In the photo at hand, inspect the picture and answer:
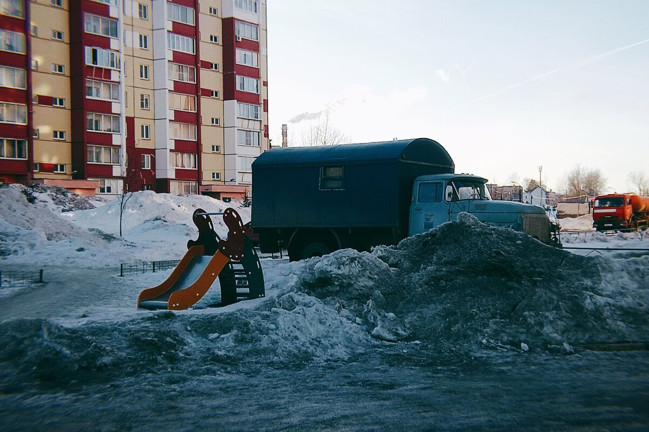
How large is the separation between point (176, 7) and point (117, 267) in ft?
129

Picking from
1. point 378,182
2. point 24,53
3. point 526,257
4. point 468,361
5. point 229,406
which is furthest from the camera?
point 24,53

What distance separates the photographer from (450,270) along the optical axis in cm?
991

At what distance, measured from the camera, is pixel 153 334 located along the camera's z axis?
7371mm

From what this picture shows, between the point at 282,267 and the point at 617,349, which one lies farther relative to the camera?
the point at 282,267

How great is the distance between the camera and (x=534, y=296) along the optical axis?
8.91 meters

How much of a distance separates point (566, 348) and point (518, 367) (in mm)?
1206

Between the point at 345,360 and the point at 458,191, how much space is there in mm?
8201

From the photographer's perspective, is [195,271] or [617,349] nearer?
[617,349]

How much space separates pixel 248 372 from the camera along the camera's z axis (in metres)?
6.63

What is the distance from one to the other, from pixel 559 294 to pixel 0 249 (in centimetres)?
1990

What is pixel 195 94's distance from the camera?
52.9m

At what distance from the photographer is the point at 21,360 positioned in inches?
251

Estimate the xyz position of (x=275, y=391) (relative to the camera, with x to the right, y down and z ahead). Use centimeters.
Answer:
(-51, 183, 588)

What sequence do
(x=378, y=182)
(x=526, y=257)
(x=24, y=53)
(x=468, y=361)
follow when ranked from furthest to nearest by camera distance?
(x=24, y=53) → (x=378, y=182) → (x=526, y=257) → (x=468, y=361)

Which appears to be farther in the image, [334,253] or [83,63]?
[83,63]

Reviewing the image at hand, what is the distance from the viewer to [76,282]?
48.6ft

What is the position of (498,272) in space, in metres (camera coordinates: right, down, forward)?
(3.01, 0.98, 9.80)

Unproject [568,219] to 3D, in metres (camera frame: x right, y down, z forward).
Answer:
(23.23, 0.36, 53.78)

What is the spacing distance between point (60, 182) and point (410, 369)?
4198 cm

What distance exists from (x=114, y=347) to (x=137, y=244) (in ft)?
63.8

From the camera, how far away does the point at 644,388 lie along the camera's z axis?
5.93m

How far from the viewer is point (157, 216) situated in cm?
3494
